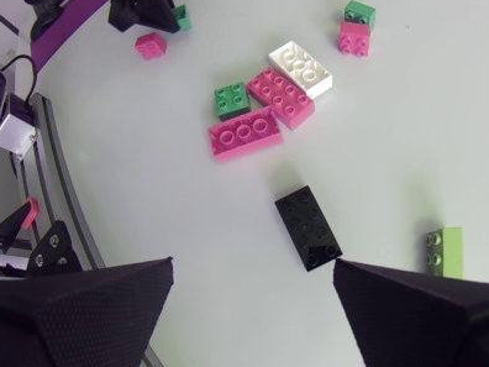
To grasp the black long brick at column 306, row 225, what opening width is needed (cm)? 3.0 cm wide.
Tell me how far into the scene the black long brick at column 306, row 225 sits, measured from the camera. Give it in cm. Estimated at 21.9 cm.
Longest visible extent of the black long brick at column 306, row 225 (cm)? Probably 6.4 cm.
